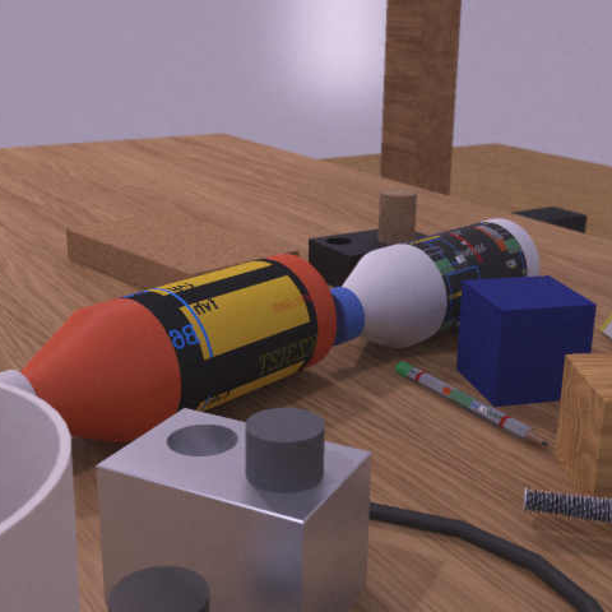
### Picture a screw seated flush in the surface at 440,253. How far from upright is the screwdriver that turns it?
29 deg

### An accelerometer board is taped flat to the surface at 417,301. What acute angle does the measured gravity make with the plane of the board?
12 deg

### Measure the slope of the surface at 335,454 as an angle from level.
0 deg

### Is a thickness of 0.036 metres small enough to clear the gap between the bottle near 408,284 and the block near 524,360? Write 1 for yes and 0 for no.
0

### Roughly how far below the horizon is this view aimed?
19 deg

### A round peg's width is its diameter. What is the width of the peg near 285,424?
0.025 metres

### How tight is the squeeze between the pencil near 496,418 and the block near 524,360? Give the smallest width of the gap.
0.010 metres

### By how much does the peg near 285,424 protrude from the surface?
0.017 metres

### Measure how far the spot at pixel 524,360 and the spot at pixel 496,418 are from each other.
0.038 metres

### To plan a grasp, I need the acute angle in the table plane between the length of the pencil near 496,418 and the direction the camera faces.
33 deg

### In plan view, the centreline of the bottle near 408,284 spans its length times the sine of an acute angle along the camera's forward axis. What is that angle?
45 deg

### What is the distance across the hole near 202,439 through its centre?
0.024 metres

